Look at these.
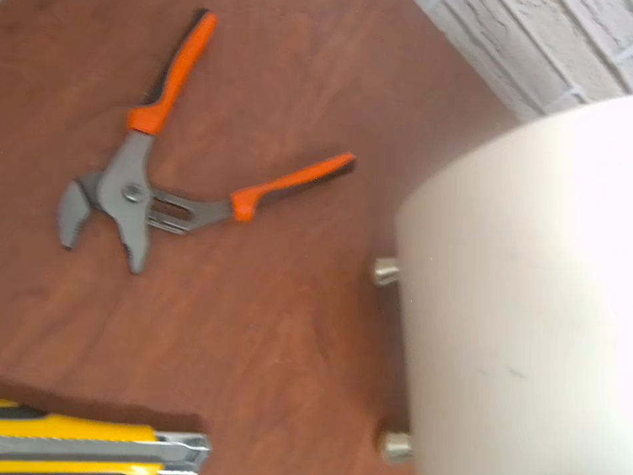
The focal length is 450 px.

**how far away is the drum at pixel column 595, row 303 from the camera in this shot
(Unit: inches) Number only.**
6.8

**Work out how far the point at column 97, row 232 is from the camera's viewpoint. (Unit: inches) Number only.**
11.6

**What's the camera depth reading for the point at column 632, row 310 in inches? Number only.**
6.5

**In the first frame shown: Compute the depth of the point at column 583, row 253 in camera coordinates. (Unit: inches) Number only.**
7.1

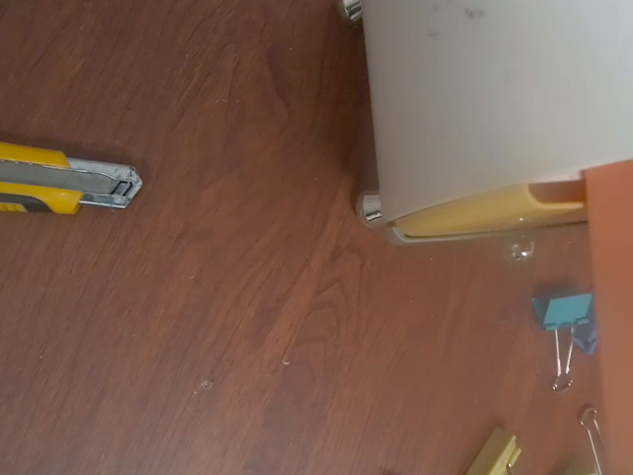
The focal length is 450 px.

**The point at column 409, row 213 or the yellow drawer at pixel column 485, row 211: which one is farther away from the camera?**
point at column 409, row 213

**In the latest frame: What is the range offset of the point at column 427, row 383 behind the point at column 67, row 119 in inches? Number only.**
2.2

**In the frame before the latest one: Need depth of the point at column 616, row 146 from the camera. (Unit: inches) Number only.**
7.3

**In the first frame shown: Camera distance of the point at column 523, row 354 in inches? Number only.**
7.5

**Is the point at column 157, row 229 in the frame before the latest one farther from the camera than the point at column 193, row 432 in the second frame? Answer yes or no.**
Yes.

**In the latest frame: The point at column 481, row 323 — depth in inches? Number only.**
12.9

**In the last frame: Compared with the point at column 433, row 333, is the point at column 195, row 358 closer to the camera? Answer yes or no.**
Yes.

